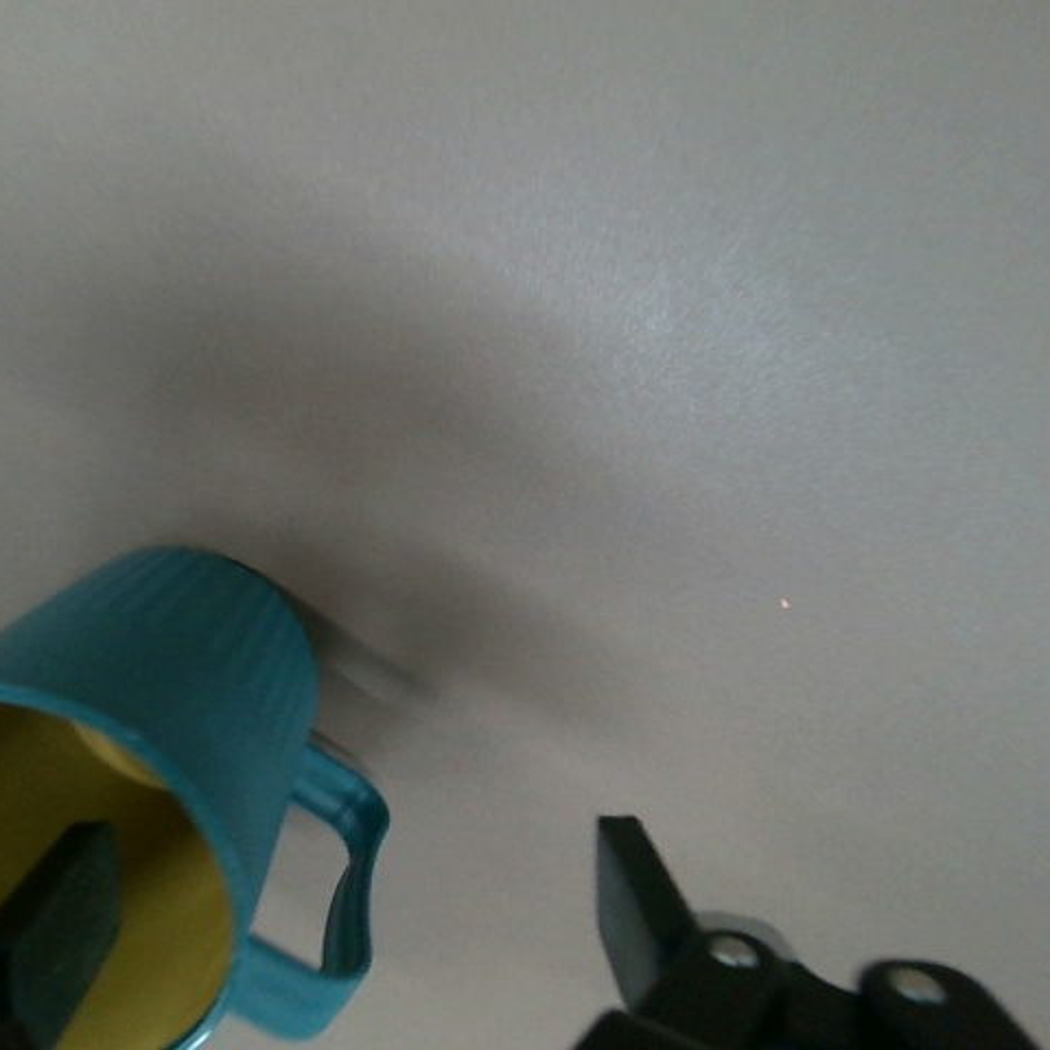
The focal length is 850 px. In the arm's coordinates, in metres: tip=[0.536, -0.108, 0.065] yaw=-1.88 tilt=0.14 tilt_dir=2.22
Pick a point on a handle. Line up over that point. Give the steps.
Handle: pixel (287, 996)
Where the gripper would land: (387, 699)
Offset right in the picture ≈ -0.018 m
Offset up in the picture ≈ -0.046 m
Picture right, in the arm's axes = (cos(yaw), sin(yaw)) = (cos(-1.88), sin(-1.88)) = (-0.304, -0.953)
Picture up, in the arm's axes = (-sin(yaw), cos(yaw)) = (0.953, -0.304)
Move = offset right × picture right + offset up × picture up = -0.018 × (-0.304, -0.953) + (-0.046) × (0.953, -0.304) = (-0.038, 0.031) m
Goal = tip + move = (0.536, -0.108) + (-0.038, 0.031) = (0.498, -0.077) m
Distance to move = √((-0.038)² + 0.031²) = 0.049 m
Lined up before the move (within 0.02 m)? 0.049 ≥ 0.02, so no
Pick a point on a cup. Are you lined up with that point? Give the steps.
Cup: pixel (141, 705)
Where the gripper would land: (387, 699)
Offset right in the picture ≈ -0.036 m
Offset up in the picture ≈ 0.031 m
Picture right, in the arm's axes = (cos(yaw), sin(yaw)) = (cos(-1.88), sin(-1.88)) = (-0.304, -0.953)
Picture up, in the arm's axes = (-sin(yaw), cos(yaw)) = (0.953, -0.304)
Move = offset right × picture right + offset up × picture up = -0.036 × (-0.304, -0.953) + 0.031 × (0.953, -0.304) = (0.040, 0.025) m
Goal = tip + move = (0.536, -0.108) + (0.040, 0.025) = (0.576, -0.083) m
Distance to move = √(0.040² + 0.025²) = 0.047 m
Lined up (within 0.02 m)? 0.047 ≥ 0.02, so no
